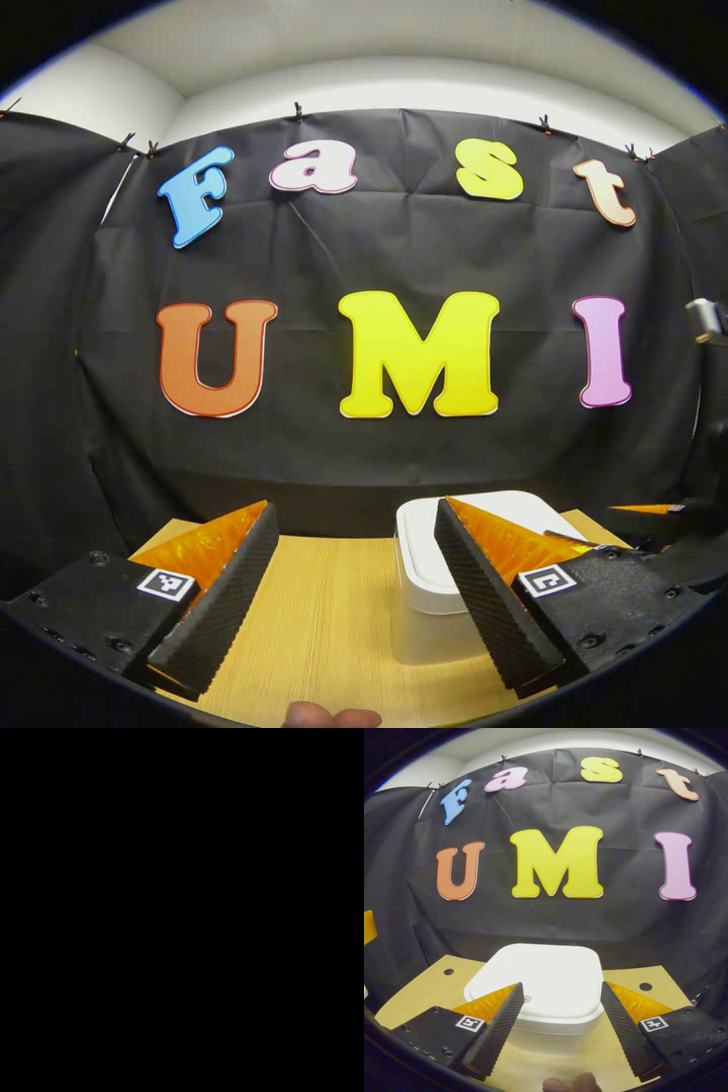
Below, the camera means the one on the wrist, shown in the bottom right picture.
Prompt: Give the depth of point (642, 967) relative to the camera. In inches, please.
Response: Approximately 22.8in

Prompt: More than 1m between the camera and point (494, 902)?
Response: No

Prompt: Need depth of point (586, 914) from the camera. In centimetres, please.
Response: Approximately 56.4cm

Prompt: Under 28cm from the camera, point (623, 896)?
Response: No

